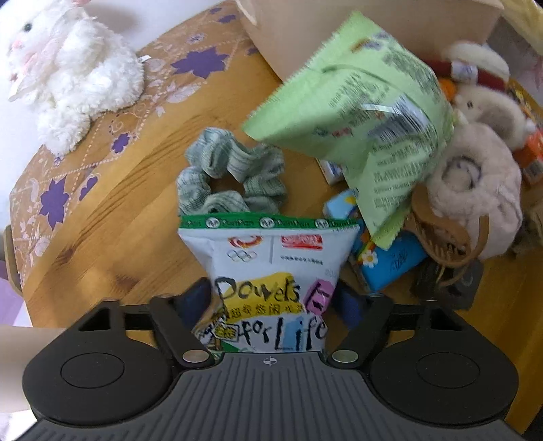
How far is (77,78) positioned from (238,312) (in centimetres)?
28.8

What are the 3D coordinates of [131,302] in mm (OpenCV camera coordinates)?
(-116, 64, 193)

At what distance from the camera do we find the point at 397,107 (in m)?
0.09

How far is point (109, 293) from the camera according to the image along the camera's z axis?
199 millimetres

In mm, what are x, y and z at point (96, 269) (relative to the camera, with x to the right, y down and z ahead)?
(-166, 40, 208)

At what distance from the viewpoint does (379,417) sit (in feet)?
0.13

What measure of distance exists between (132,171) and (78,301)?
145 mm

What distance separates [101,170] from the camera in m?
0.24

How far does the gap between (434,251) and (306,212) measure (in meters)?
0.10

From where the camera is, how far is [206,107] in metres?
0.23

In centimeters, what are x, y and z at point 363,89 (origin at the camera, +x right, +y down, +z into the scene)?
(4.0, -5.8, 9.2)

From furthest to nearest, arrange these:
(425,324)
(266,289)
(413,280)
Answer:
(413,280) → (266,289) → (425,324)

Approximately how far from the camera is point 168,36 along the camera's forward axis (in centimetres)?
29.5

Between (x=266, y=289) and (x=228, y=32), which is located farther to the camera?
(x=228, y=32)

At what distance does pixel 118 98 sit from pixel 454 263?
33.3 cm

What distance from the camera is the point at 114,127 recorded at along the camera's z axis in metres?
0.25

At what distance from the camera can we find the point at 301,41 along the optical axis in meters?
0.14

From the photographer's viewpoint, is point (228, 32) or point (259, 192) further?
point (228, 32)

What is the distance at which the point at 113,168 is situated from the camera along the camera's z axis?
0.23 meters

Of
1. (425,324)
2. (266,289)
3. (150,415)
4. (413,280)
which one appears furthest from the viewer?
(413,280)

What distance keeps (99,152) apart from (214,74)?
161mm

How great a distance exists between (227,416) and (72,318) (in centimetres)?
25.6

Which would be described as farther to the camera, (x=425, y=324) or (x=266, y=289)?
(x=266, y=289)
